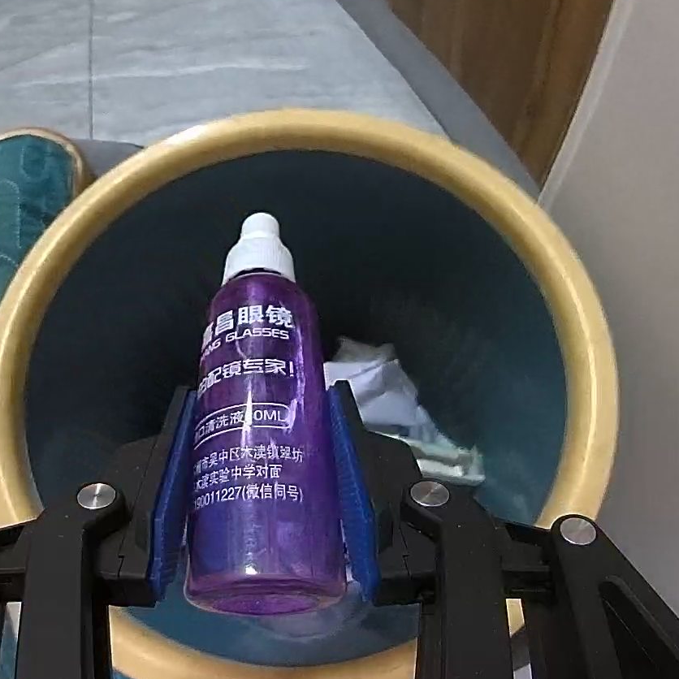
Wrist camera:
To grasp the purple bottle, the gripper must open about 3 centimeters.
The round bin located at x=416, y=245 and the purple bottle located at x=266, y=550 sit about 20 centimeters from each other.
